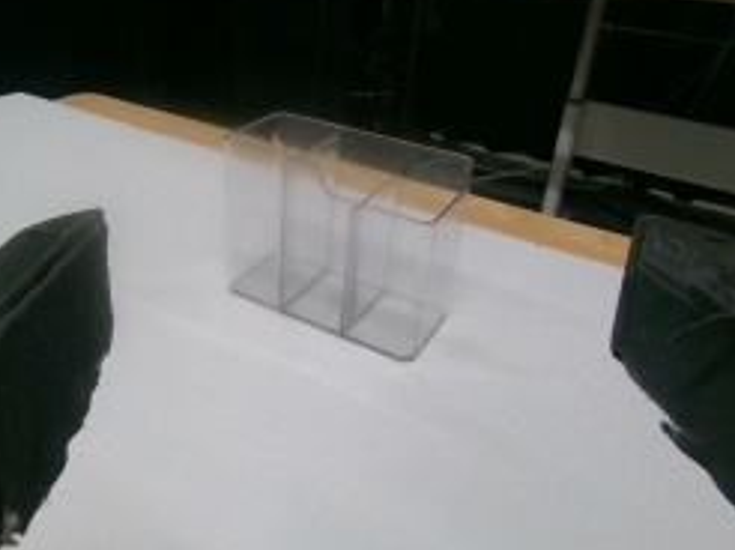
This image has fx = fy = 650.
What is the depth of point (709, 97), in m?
1.742
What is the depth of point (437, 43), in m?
1.683
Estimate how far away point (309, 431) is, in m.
0.307
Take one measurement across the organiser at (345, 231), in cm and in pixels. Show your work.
Real size ≈ 11.6 cm
Edges: (313, 323), (362, 129)
Apparent size = √((362 - 313)² + (323 - 129)²) = 200 px
